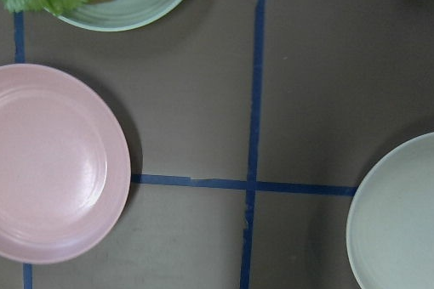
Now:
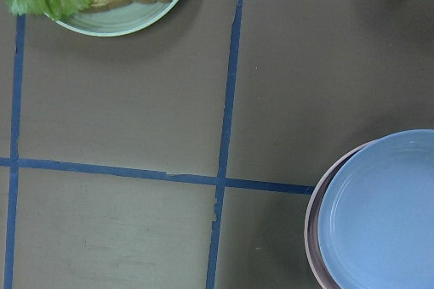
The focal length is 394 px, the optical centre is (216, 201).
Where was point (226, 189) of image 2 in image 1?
[257, 193]
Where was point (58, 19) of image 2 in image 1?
[60, 15]
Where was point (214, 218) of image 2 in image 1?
[246, 226]
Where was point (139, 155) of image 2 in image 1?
[160, 160]
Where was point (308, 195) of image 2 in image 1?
[348, 197]
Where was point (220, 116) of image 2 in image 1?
[248, 113]
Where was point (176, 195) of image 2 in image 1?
[202, 203]
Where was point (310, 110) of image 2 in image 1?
[349, 101]
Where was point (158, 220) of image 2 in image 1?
[184, 231]
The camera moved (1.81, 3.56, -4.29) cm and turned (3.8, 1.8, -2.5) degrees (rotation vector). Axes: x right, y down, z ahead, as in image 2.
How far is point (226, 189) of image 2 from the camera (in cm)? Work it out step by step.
Same point in image 1: (257, 193)
Lens distortion: small
Corrected for the turn = (257, 193) rotated by (-3.8, -1.8, 2.5) degrees = (244, 221)
Disparity in y = 221 - 189 = 32 px
Pixels from centre = 221 - 201 = 20 px
Depth = (focal length * move down - pixels from centre * move ahead) / disparity = (394 * 3.56 - 20 * (-4.29)) / 32 = (1402.64 - (-85.8)) / 32 = 1488.44 / 32 = 46.5 cm
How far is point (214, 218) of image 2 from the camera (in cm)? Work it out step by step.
Same point in image 1: (246, 226)
Lens distortion: small
Corrected for the turn = (246, 226) rotated by (-3.8, -1.8, 2.5) degrees = (232, 253)
Disparity in y = 253 - 218 = 35 px
Pixels from centre = 253 - 201 = 52 px
Depth = (focal length * move down - pixels from centre * move ahead) / disparity = (394 * 3.56 - 52 * (-4.29)) / 35 = (1402.64 - (-223.08)) / 35 = 1625.72 / 35 = 46.4 cm
